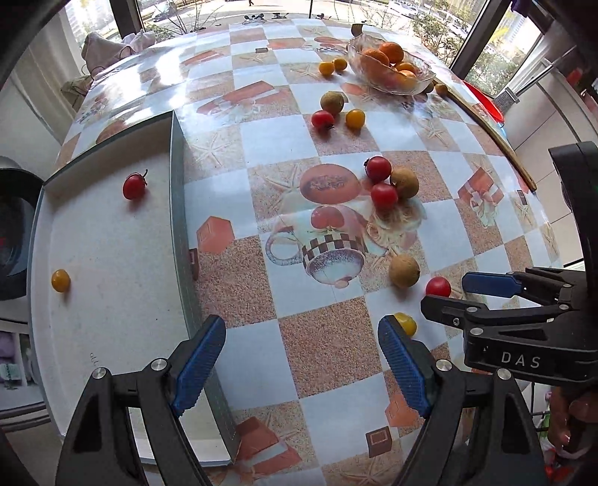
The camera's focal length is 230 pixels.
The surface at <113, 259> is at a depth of 6.0 inches.
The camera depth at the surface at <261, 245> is 6.8 inches.
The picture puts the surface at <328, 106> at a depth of 7.9 inches.
